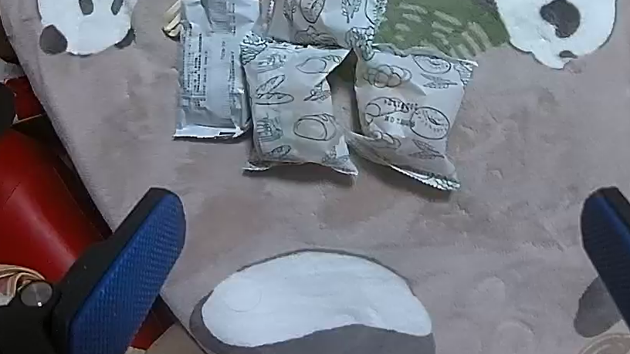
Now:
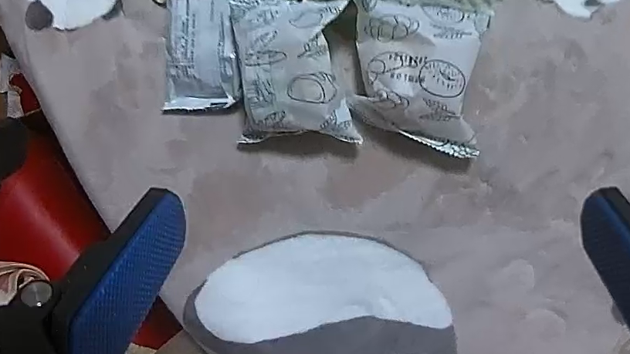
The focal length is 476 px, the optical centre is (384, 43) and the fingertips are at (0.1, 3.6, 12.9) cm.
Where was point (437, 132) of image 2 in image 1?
[423, 167]
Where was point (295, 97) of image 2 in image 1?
[300, 134]
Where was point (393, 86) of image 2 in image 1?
[387, 128]
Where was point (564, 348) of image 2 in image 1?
out of view
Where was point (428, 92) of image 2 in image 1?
[417, 134]
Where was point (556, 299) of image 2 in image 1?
[526, 313]
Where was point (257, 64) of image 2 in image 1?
[267, 103]
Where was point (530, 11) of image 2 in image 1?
[509, 62]
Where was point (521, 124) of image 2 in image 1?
[497, 160]
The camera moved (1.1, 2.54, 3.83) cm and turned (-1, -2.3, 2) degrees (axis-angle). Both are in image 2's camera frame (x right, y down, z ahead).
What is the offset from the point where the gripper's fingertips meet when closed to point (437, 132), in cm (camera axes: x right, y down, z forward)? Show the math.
In image 1: (423, 167)
Lens distortion: small
With the camera's turn undone = (423, 167) rotated by (1, 2.3, -2) degrees = (446, 157)
Shift in y = 157 - 132 = 25 px
Pixels from centre = 157 - 43 = 114 px
Depth = (focal length * move down - pixels from centre * move ahead) / shift = (476 * 2.54 - 114 * 3.83) / 25 = (1209.04 - 436.62) / 25 = 772.42 / 25 = 30.9 cm
Right of the camera = (x - centre x) * depth / focal length = (437 - 384) * 30.9 / 476 = 3.4 cm
Down from the camera = (y - centre y) * depth / focal length = (132 - 43) * 30.9 / 476 = 5.8 cm
Offset = (right, down, depth) - fingertips = (3.4, 5.8, 30.9) - (0.1, 3.6, 12.9) = (3.3, 2.2, 18.0) cm
Between the fingers? no
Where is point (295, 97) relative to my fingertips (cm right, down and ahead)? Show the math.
In image 1: (300, 134)
Lens distortion: small
With the camera's turn undone = (300, 134) rotated by (1, 2.3, -2) degrees = (323, 127)
Shift in y = 127 - 97 = 30 px
Pixels from centre = 127 - 43 = 84 px
Depth = (focal length * move down - pixels from centre * move ahead) / shift = (476 * 2.54 - 84 * 3.83) / 30 = (1209.04 - 321.72) / 30 = 887.32 / 30 = 29.6 cm
Right of the camera = (x - centre x) * depth / focal length = (295 - 384) * 29.6 / 476 = -5.5 cm
Down from the camera = (y - centre y) * depth / focal length = (97 - 43) * 29.6 / 476 = 3.4 cm
Offset = (right, down, depth) - fingertips = (-5.5, 3.4, 29.6) - (0.1, 3.6, 12.9) = (-5.6, -0.2, 16.7) cm
Between the fingers? no
